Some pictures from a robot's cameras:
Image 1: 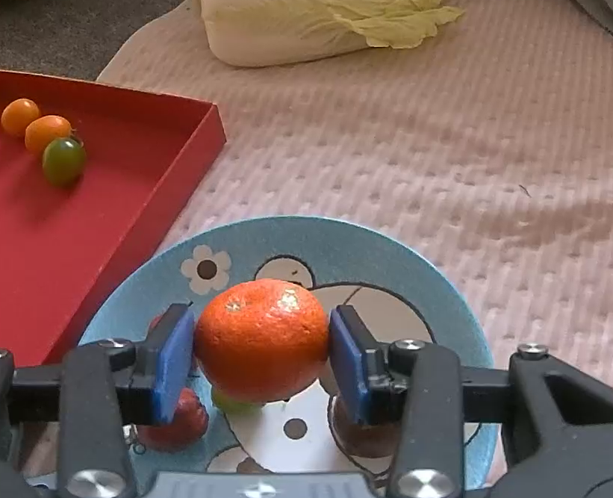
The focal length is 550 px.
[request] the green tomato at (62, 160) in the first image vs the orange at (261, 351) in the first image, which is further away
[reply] The green tomato
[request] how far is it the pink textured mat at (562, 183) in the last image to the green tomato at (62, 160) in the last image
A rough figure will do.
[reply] About 319 mm
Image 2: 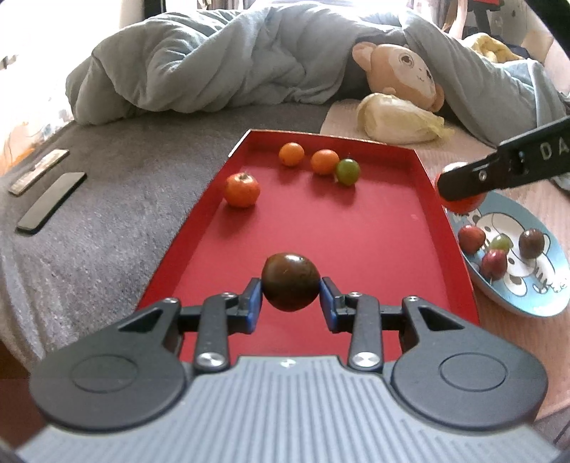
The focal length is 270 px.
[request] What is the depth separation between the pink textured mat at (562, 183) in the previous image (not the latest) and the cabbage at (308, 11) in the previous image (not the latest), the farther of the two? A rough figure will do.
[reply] About 53 mm
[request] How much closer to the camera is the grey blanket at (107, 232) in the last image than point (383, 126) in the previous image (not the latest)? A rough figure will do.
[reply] 106 mm
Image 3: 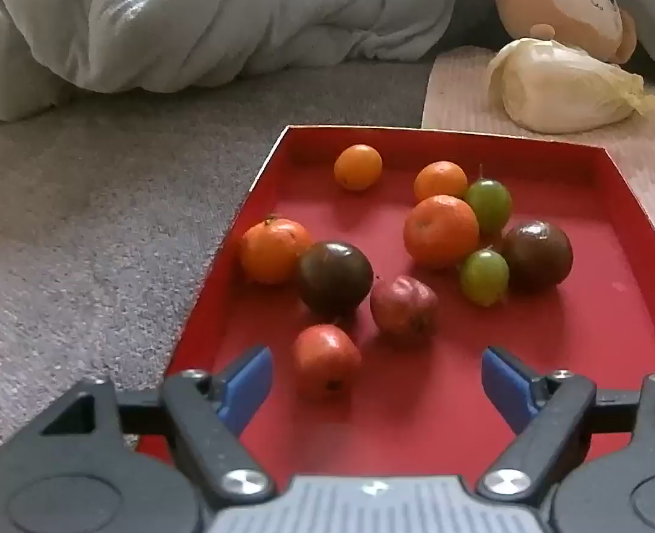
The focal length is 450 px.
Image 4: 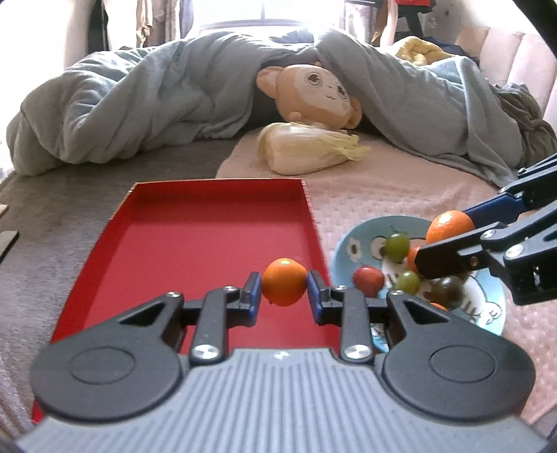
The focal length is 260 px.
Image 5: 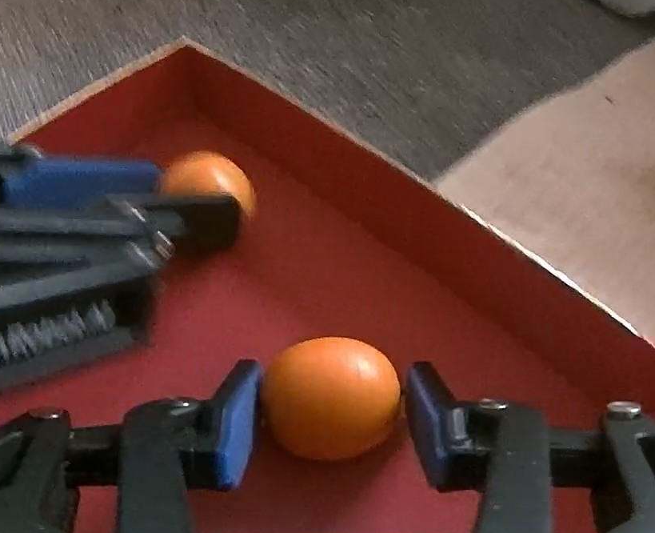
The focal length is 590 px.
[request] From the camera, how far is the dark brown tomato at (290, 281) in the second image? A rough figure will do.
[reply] About 136 mm
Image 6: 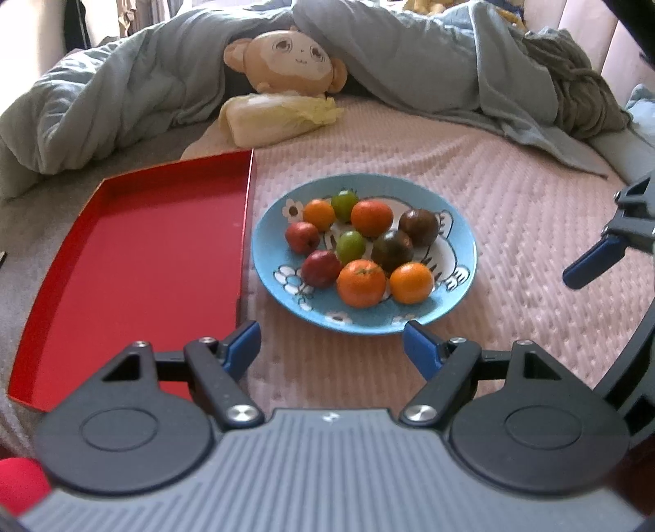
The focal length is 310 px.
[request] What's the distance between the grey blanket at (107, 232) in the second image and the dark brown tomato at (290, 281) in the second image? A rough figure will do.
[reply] About 234 mm
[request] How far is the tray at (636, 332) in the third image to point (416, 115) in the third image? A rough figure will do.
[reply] About 267 mm
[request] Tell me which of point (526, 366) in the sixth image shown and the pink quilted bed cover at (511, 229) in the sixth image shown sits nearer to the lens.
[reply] Point (526, 366) in the sixth image shown
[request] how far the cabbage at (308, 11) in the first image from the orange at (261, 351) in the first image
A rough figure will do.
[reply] About 297 mm
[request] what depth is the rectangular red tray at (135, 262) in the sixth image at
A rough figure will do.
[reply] About 276 mm
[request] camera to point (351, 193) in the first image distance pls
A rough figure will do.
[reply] About 330 mm
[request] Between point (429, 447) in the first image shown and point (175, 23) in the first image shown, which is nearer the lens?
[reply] Point (429, 447) in the first image shown
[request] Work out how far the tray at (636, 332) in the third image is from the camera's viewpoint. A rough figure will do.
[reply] About 197 mm
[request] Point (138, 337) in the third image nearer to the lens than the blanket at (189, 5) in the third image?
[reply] Yes
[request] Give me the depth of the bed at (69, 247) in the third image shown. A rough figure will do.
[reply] About 286 mm
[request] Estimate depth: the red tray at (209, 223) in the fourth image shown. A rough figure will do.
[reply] About 311 mm
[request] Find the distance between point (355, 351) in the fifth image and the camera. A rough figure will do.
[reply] About 137 mm
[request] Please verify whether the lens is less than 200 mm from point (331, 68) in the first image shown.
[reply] No
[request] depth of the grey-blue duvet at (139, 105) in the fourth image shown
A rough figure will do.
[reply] About 402 mm
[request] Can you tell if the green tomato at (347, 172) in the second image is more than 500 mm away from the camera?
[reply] No
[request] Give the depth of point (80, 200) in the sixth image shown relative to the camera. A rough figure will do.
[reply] About 378 mm
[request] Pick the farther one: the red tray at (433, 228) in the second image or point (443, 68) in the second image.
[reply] Point (443, 68) in the second image
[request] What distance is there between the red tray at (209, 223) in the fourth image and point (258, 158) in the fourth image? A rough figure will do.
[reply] About 162 mm
